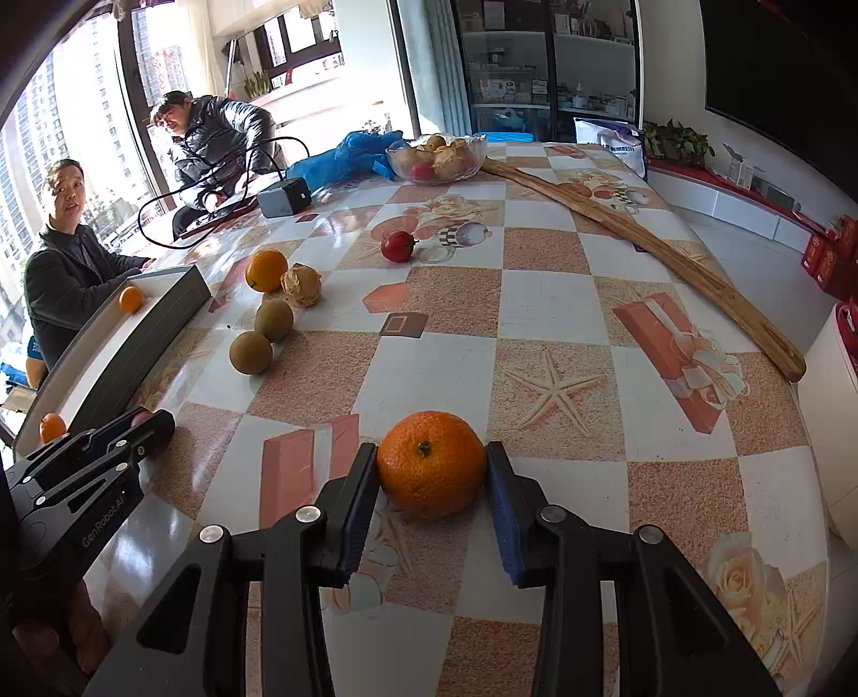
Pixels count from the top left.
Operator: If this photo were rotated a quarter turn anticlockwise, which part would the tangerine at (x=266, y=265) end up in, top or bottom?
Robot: Bottom
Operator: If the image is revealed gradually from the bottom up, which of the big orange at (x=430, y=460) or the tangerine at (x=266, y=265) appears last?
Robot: The tangerine
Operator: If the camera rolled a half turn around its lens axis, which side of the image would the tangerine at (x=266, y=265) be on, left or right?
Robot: Right
